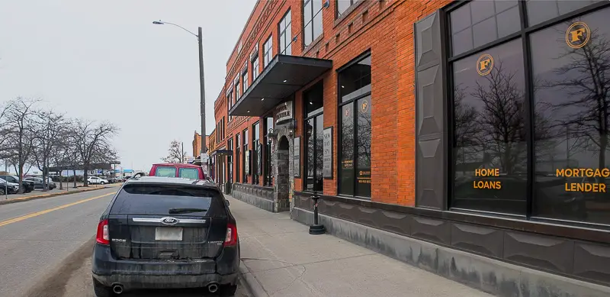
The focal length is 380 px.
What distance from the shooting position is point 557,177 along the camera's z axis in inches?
177

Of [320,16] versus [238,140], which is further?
[238,140]

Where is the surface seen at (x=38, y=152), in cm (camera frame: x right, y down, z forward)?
(-2496, 36, 3531)

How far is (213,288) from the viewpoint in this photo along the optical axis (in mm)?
4590

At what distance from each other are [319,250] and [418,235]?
2.15 metres

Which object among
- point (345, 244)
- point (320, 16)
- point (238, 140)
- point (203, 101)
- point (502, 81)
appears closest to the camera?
point (502, 81)

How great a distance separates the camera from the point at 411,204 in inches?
267

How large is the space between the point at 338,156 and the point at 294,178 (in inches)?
137

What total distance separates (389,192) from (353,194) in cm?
182

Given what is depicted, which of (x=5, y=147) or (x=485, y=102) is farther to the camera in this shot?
(x=5, y=147)

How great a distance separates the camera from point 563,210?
4406 millimetres

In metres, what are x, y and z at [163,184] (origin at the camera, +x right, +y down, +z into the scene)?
(-1.79, 0.45, 4.76)

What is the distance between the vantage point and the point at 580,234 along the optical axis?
4.04 metres

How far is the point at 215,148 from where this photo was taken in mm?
41656

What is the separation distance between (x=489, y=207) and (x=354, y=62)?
5.26 meters

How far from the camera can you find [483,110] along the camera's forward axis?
566cm

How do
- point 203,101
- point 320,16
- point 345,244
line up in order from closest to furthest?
1. point 345,244
2. point 320,16
3. point 203,101

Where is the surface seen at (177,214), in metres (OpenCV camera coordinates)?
(-1.53, 0.78, 4.51)

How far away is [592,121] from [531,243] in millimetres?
1576

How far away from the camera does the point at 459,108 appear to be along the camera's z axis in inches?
239

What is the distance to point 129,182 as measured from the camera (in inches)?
188

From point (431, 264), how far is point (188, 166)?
9.42 metres

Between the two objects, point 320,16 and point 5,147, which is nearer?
point 320,16
